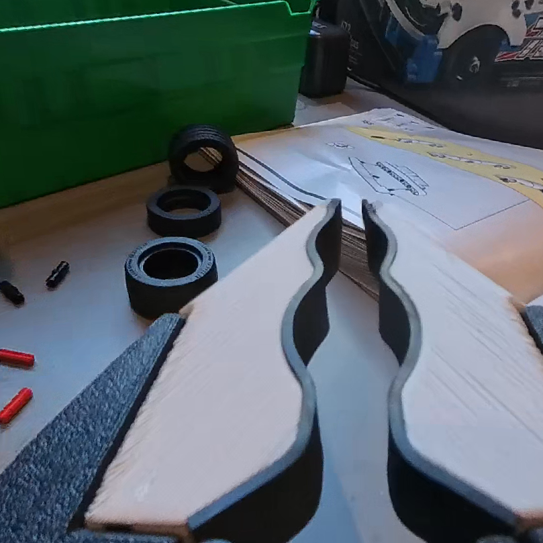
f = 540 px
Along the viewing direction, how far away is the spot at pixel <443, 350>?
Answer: The range from the camera to the spot at pixel <443, 350> is 8.4 cm.
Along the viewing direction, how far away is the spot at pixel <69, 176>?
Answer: The range from the camera to the spot at pixel <69, 176> is 36.9 cm.
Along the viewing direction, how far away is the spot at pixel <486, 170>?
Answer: The range from the camera to the spot at pixel <486, 170> is 33.8 cm.
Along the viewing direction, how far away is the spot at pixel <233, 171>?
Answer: The range from the camera to the spot at pixel <233, 171> is 36.7 cm.
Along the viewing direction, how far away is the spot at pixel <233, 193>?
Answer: The range from the camera to the spot at pixel <233, 193> is 37.6 cm.
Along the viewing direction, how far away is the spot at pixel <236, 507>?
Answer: The range from the camera to the spot at pixel <236, 507> is 6.7 cm.
